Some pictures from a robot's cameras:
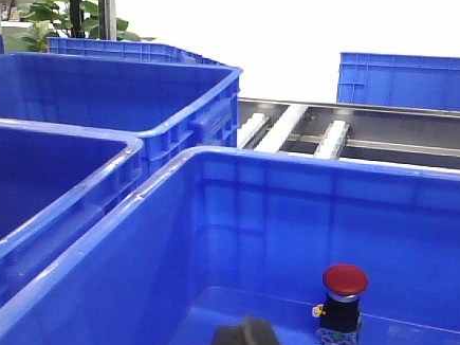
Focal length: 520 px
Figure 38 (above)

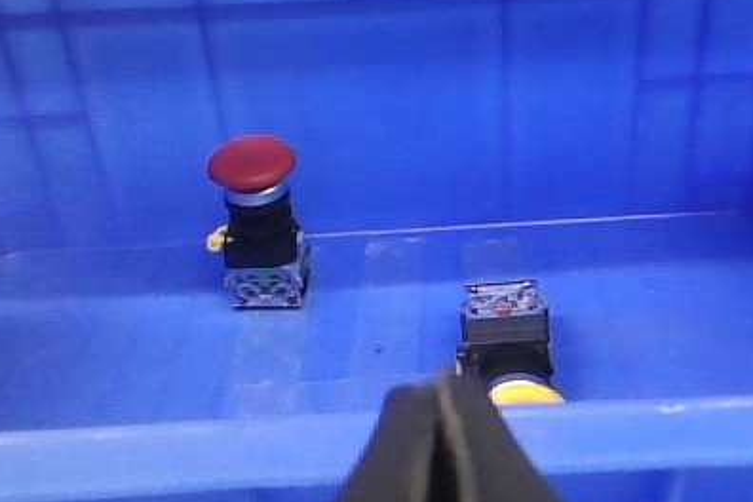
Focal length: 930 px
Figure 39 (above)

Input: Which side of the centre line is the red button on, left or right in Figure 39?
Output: left
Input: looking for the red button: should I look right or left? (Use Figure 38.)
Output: right
